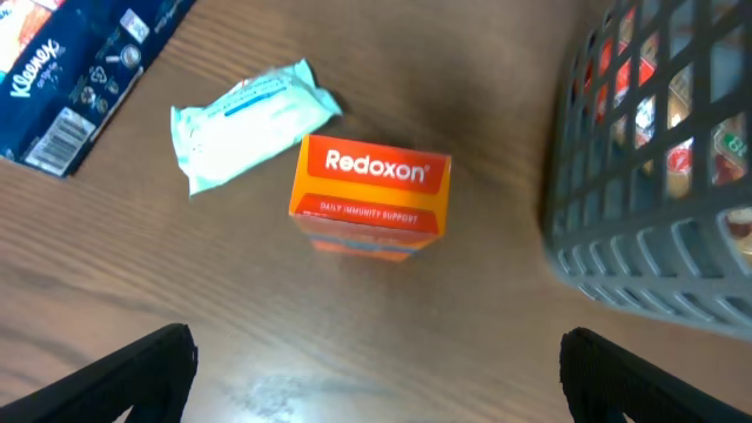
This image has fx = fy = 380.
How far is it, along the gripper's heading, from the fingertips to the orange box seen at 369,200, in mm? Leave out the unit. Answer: 81
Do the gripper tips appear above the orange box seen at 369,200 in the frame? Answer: no
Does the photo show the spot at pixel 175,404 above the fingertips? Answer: no
